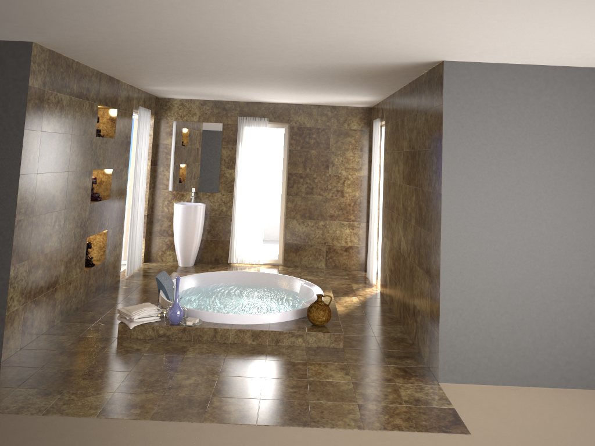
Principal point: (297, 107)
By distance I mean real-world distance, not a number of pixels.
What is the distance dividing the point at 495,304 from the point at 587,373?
2.81 feet

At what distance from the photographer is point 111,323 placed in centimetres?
482

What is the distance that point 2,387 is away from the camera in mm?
3450

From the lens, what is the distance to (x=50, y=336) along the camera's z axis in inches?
173

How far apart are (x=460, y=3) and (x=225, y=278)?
189 inches

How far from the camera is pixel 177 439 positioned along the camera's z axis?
2.92 metres

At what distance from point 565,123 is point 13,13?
413cm

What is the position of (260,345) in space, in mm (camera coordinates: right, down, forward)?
(-329, 2094, 4412)

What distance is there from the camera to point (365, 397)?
139 inches

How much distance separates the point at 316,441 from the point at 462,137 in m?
2.36

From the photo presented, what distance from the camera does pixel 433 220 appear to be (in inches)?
164

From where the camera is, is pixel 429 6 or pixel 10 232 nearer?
pixel 429 6

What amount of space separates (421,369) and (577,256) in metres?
1.53

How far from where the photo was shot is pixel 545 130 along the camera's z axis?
4030 mm

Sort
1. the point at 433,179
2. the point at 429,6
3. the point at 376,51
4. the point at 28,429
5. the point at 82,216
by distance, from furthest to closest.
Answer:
1. the point at 82,216
2. the point at 433,179
3. the point at 376,51
4. the point at 28,429
5. the point at 429,6

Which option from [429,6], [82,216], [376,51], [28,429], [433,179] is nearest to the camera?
[429,6]

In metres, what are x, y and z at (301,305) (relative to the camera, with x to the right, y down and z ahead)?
(0.04, 2.13, 5.41)

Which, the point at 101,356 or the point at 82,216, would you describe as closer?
the point at 101,356

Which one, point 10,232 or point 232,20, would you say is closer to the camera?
point 232,20

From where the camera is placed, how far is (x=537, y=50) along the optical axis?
3598 mm

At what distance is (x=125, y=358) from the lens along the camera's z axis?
401cm

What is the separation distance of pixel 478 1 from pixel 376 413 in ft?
8.88

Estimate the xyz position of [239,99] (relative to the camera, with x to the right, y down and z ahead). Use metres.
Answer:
(-0.87, -0.13, 7.56)
